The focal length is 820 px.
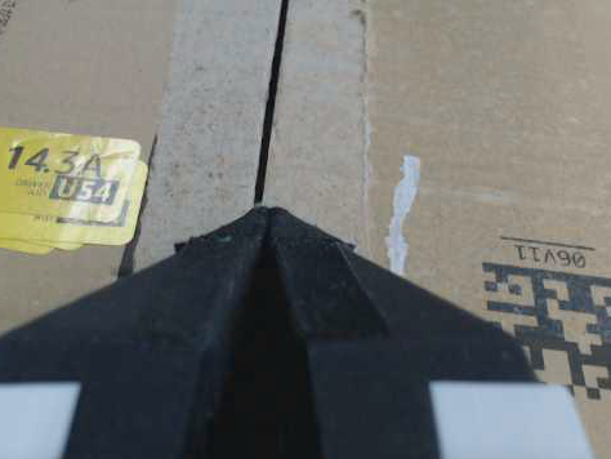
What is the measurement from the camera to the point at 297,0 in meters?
0.227

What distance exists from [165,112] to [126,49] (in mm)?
25

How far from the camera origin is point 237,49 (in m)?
0.210

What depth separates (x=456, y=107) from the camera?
0.669ft

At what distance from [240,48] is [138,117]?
3.6cm

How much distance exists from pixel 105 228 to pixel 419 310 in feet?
0.343

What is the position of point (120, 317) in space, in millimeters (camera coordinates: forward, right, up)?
(85, -19, -9)

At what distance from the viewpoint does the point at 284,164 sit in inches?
7.50

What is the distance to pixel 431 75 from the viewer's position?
0.211 meters

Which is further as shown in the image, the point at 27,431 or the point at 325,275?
the point at 325,275

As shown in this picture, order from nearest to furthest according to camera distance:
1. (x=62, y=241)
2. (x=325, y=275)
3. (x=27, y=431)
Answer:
(x=27, y=431) → (x=325, y=275) → (x=62, y=241)

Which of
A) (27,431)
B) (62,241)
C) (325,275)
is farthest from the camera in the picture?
(62,241)

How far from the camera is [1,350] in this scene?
0.246 ft

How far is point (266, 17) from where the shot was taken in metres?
0.220

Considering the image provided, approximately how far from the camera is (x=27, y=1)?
215 mm

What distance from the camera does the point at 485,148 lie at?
19.8 centimetres

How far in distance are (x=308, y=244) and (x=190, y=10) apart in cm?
11.5

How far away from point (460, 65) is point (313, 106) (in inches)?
1.72

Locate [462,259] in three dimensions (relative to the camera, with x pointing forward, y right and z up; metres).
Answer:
(0.183, 0.034, -0.007)

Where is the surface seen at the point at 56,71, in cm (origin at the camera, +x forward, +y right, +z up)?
(19.8, -6.1, 3.9)

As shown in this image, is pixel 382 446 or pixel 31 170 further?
pixel 31 170

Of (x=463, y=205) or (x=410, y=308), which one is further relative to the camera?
(x=463, y=205)

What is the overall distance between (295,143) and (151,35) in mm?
52
